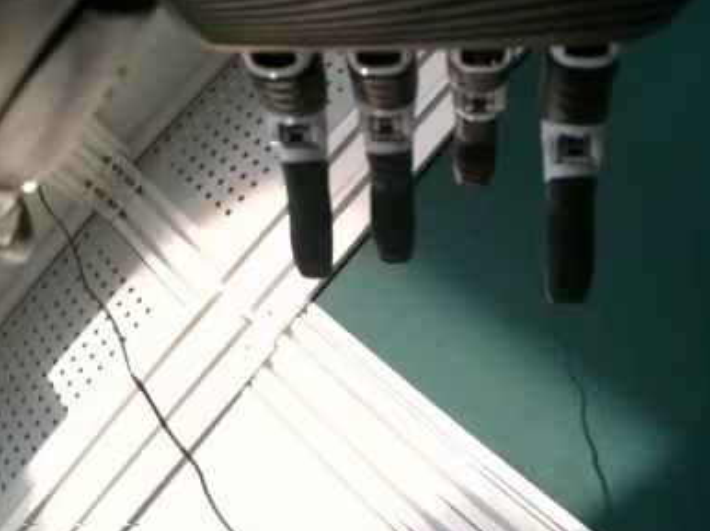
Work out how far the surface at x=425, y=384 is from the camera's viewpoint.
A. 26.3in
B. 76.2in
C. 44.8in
A

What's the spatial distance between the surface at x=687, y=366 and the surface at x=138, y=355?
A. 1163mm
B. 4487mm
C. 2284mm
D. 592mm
D

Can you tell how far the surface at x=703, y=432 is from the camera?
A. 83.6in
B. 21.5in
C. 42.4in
B

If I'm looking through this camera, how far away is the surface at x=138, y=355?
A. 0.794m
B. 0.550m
A

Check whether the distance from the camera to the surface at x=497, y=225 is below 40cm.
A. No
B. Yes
A

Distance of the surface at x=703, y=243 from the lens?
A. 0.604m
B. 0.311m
A

